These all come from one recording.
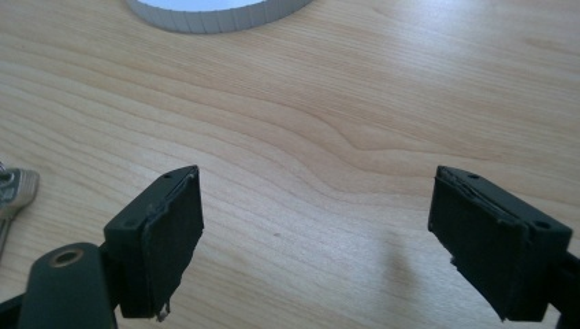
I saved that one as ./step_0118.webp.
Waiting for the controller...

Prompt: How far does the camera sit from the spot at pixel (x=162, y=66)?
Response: About 18.2 cm.

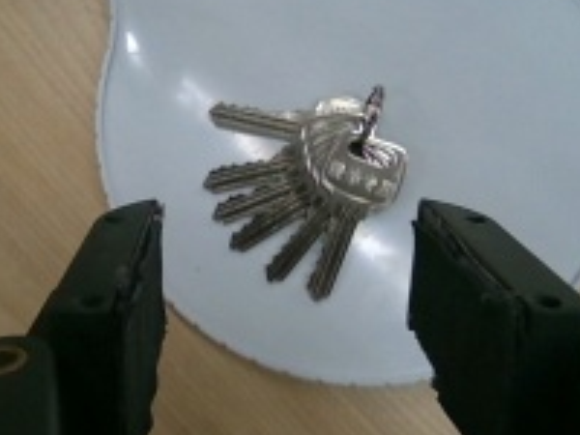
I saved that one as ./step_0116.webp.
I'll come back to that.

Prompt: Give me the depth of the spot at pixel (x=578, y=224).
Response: About 20.2 cm.

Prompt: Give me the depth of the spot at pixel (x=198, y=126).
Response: About 20.2 cm.

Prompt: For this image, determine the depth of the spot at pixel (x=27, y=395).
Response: About 6.1 cm.

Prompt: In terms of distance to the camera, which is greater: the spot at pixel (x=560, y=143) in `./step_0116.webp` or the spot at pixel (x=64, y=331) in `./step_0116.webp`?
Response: The spot at pixel (x=560, y=143) in `./step_0116.webp`.

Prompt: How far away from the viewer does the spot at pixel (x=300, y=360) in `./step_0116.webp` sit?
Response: About 18.8 cm.

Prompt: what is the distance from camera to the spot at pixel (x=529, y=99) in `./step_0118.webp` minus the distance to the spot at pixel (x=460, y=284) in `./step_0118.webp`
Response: About 4.0 cm.

